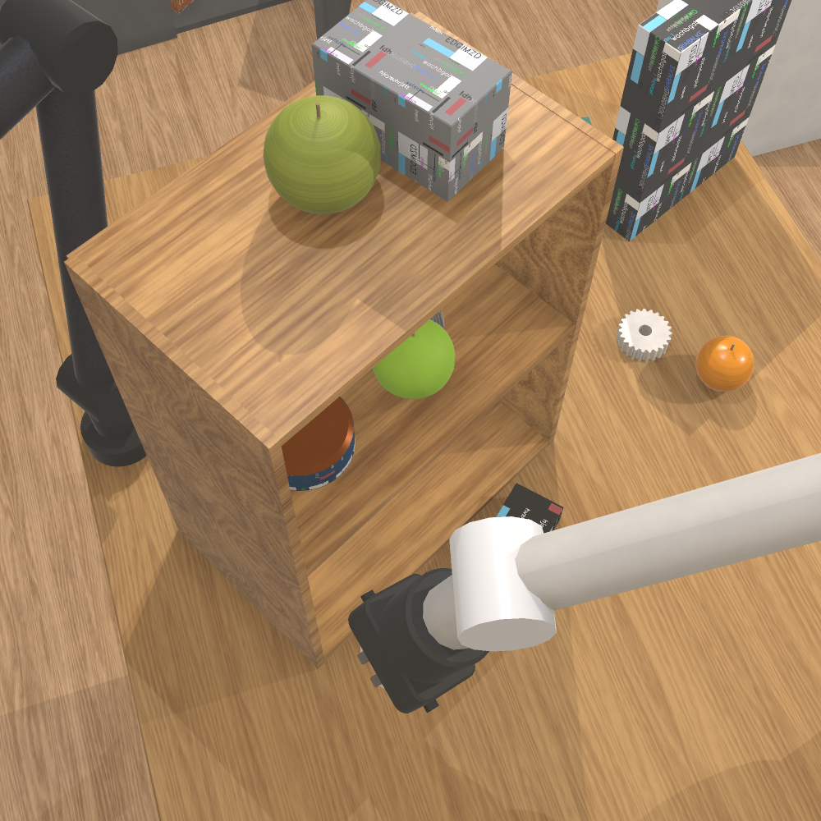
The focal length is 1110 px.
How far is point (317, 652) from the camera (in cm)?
100.9
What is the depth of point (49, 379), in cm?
210.8
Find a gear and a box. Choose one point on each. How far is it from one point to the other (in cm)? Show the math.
Gear: pixel (636, 332), depth ~ 121.5 cm
Box: pixel (687, 100), depth ~ 114.6 cm
Difference across the image ~ 23.6 cm
Depth difference = 121.5 - 114.6 = 6.9 cm
Total distance = sqrt(difference across the image**2 + depth difference**2) = sqrt(23.6**2 + 6.9**2) = 24.6 cm
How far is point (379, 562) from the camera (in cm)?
108.9
